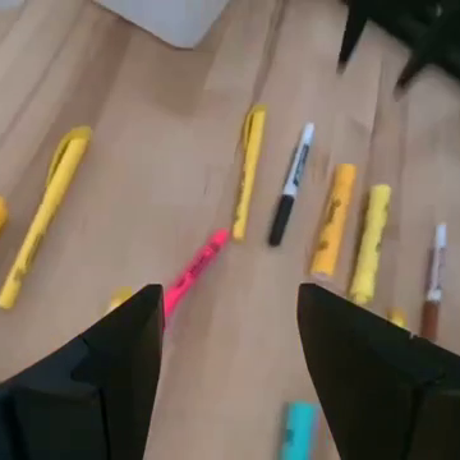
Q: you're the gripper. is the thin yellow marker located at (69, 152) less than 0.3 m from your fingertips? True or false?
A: True.
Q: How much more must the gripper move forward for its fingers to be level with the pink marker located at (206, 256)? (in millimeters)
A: 183
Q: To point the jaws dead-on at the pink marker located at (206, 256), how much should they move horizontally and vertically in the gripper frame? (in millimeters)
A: 3 left / 64 down
